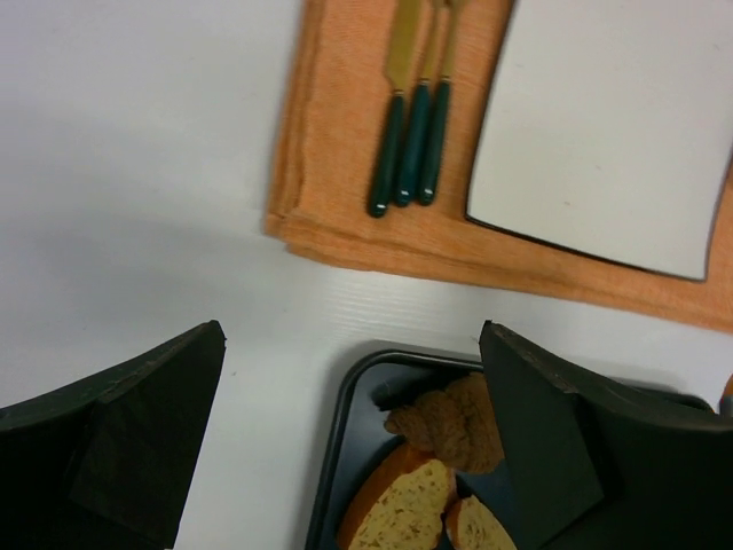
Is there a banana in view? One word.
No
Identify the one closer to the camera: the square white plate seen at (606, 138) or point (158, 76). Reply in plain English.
The nearer one is point (158, 76).
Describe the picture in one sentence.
A gripper's dark jaws are over a white surface with a black tray of bread and a brown piece of food, near an orange cloth holding green-handled cutlery and a square white plate.
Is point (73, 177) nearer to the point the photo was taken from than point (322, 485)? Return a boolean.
True
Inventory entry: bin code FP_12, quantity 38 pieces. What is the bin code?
The bin code is FP_12.
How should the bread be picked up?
Grip it gently by its sides so it doesn't get crushed.
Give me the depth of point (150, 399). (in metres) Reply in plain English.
0.101 meters.
